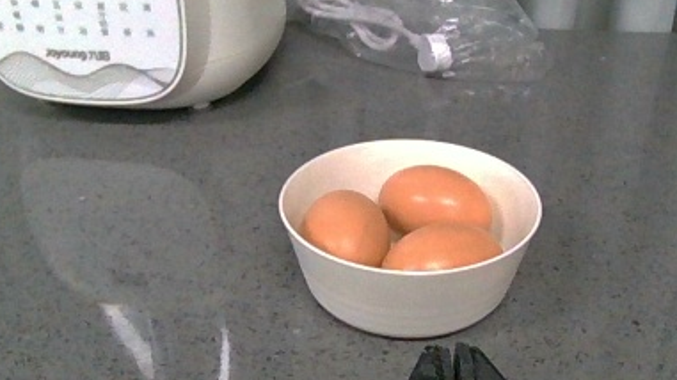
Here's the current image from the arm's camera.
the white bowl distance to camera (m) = 0.289
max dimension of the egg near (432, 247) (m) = 0.049
